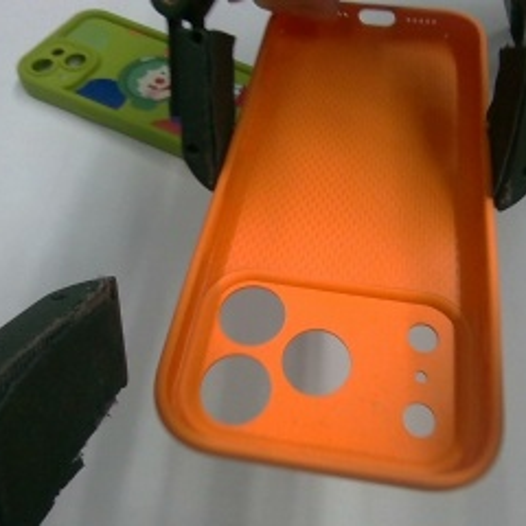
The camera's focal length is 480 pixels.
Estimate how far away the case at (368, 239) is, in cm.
12.3
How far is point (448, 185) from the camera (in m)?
0.143
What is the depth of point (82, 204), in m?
0.246
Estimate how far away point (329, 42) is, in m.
0.165
